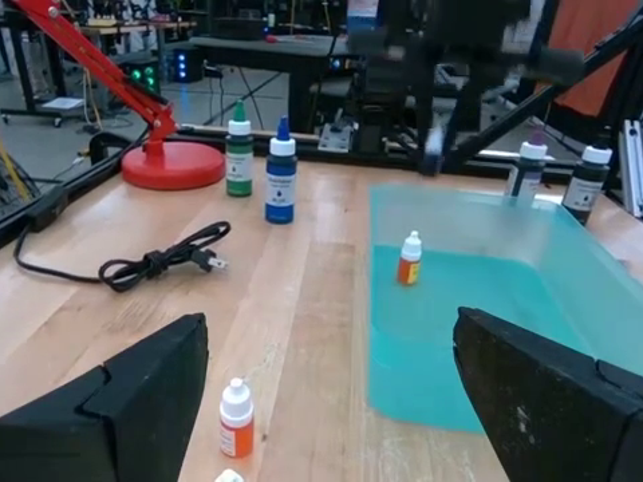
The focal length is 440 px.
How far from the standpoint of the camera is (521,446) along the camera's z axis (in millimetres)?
83

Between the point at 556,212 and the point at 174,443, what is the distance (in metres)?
0.460

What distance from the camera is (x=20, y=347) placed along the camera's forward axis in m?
0.307

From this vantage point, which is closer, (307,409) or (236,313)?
(307,409)

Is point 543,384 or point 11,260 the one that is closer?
point 543,384

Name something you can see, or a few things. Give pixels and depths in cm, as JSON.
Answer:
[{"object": "white cap", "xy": [235, 418], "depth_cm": 23.7}]

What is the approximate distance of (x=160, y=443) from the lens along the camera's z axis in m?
0.074

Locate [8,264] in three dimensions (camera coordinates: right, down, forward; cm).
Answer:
(-30.5, 2.3, 39.6)

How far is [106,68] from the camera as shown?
1.693 feet

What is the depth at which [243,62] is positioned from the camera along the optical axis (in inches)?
48.84

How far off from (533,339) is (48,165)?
3.288 m

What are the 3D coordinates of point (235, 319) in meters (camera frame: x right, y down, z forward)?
(-0.074, 0.066, 0.362)

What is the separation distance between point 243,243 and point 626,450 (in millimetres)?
436

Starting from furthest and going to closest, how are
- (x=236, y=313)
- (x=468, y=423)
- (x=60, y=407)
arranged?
1. (x=236, y=313)
2. (x=468, y=423)
3. (x=60, y=407)

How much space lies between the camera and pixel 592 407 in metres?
0.066

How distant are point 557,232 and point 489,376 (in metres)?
0.408

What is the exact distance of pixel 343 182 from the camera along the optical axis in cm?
67.1

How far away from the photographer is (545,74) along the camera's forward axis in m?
0.369
